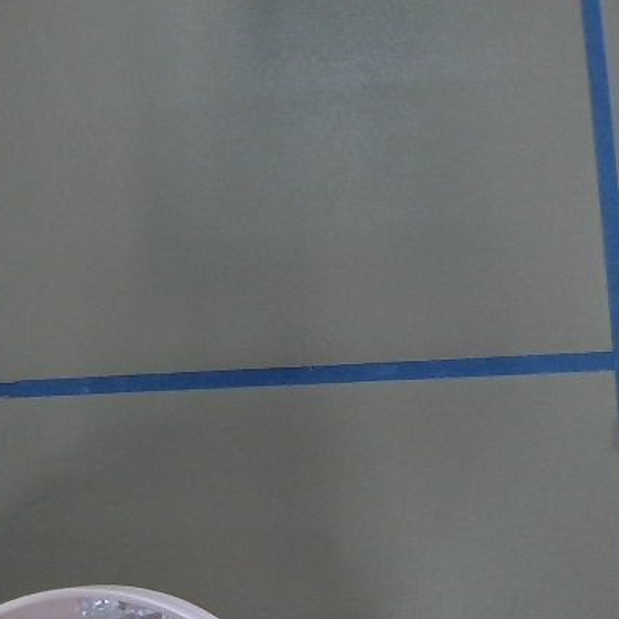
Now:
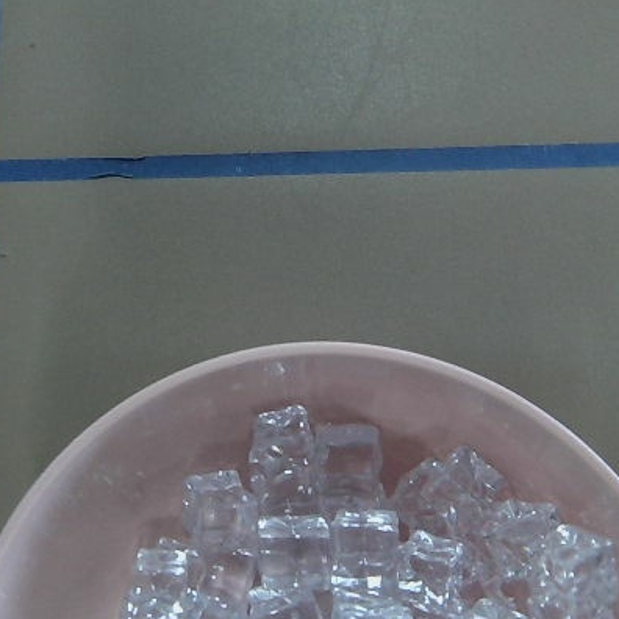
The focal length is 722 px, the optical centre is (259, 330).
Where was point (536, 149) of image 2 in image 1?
[304, 369]
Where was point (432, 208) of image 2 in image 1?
[227, 417]
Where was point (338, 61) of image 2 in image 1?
[157, 303]
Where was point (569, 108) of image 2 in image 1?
[328, 336]
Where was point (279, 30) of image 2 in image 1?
[113, 279]
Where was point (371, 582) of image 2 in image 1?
out of view
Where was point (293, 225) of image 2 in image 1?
[126, 432]
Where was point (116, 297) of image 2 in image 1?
[0, 489]
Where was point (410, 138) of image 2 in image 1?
[210, 362]
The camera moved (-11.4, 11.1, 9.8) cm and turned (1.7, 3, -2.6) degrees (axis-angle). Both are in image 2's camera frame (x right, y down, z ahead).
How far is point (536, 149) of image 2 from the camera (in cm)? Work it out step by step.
In image 1: (304, 369)
Lens distortion: small
Corrected for the turn = (304, 369) rotated by (-1.7, -3, 2.6) degrees = (264, 392)
Parallax in x = 264 − 536 = -272 px
Pixels from centre = 264 − 259 = 5 px
Depth = (focal length × move right − pixels from centre × move ahead) ÷ parallax = (722 × (-11.4) − 5 × 9.8) ÷ (-272) = (-8230.8 − 49) ÷ (-272) = -8279.8 ÷ (-272) = 30.4 cm
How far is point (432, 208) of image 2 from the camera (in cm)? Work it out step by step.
In image 1: (227, 417)
Lens distortion: small
Corrected for the turn = (227, 417) rotated by (-1.7, -3, 2.6) degrees = (184, 437)
Parallax in x = 184 − 432 = -248 px
Pixels from centre = 184 − 259 = -75 px
Depth = (focal length × move right − pixels from centre × move ahead) ÷ parallax = (722 × (-11.4) − (-75) × 9.8) ÷ (-248) = (-8230.8 − (-735)) ÷ (-248) = -7495.8 ÷ (-248) = 30.2 cm
